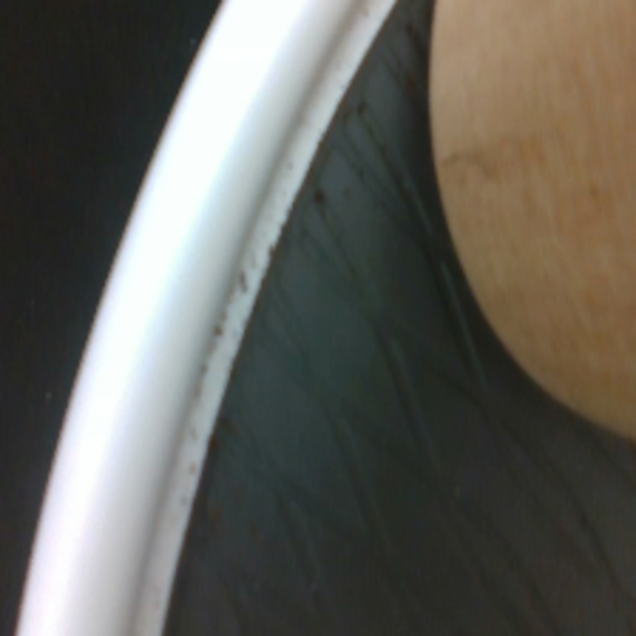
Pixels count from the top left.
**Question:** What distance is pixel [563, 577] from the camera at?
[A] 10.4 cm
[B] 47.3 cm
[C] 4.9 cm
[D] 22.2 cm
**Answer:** A

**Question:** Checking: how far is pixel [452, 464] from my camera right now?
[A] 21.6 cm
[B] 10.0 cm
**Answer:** B

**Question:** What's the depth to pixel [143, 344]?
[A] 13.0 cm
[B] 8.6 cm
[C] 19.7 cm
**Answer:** B

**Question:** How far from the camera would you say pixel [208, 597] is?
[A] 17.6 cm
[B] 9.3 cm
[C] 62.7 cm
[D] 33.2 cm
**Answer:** B

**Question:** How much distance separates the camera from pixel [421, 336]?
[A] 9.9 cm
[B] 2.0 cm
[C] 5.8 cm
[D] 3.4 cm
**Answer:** A

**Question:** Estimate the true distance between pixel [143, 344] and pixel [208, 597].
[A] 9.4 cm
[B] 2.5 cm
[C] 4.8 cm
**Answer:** B

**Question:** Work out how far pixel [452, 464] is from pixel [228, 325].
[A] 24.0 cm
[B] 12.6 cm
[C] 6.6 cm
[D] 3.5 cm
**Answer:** D

